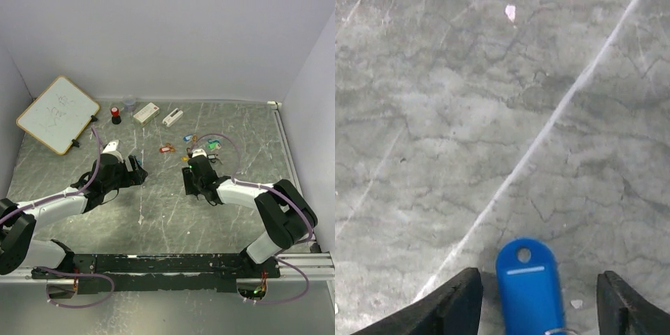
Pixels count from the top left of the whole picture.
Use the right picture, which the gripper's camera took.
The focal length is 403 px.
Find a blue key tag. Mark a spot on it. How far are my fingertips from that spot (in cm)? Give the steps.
Where the fingertips would meet: at (545, 274), depth ~ 14.9 cm
Blue key tag: at (529, 299), depth ~ 14.9 cm
Ahead = object depth - fingertip depth = 14.9 - 14.9 = 0.0 cm
Right of the fingertips ~ -0.6 cm
Down from the fingertips ~ 0.9 cm
Distance = sqrt(ahead**2 + right**2 + down**2) = sqrt(0.0**2 + (-0.6)**2 + 0.9**2) = 1.1 cm
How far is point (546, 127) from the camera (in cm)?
14.5
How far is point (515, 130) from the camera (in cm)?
14.6
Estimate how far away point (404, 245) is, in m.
0.153
